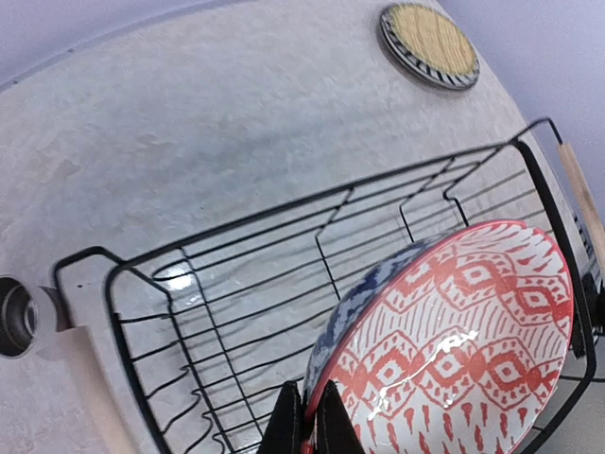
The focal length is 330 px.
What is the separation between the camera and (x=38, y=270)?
296 millimetres

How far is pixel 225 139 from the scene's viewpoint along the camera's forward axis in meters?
0.387

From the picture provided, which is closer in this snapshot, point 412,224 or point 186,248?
point 186,248

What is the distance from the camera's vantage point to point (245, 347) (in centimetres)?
33.8

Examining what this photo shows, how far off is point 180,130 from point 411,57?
365 millimetres

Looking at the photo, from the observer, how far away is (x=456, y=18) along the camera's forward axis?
0.649 m

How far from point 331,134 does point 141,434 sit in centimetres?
42.9

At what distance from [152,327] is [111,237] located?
109mm

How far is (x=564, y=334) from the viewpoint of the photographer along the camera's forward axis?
11.8cm

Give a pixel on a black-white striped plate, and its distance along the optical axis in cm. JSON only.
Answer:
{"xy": [437, 80], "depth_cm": 47.4}

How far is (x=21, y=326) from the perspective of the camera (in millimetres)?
237

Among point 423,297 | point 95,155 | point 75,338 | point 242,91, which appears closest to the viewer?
point 423,297

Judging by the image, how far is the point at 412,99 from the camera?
478 mm

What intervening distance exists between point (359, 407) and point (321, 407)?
53 mm

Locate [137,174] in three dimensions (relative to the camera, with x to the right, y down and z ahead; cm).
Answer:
(-19.2, -6.1, 35.1)

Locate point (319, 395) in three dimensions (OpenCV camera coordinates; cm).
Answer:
(0.4, 4.4, 8.0)

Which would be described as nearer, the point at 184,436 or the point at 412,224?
the point at 184,436

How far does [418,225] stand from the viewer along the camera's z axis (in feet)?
1.389
